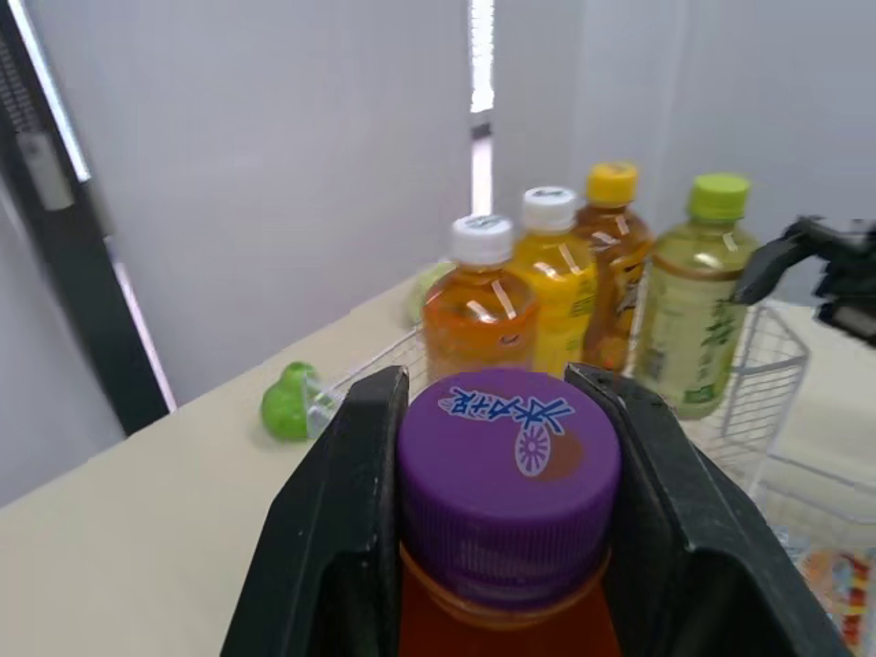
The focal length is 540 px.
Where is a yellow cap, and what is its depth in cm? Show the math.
Pixel: (612, 181)
Endpoints: (586, 184), (635, 184)
Span in pixels = 635 - 586 = 49 px
Actual span: about 2.9 cm
Distance = focal length * actual span / span in pixels = 540 * 2.9 / 49 = 32.0 cm
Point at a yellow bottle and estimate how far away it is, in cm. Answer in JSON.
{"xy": [552, 259], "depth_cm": 29.7}
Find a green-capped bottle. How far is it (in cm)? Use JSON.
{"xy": [691, 325], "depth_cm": 31.3}
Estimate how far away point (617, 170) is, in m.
0.323
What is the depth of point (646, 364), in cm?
34.6
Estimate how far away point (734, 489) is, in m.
0.063
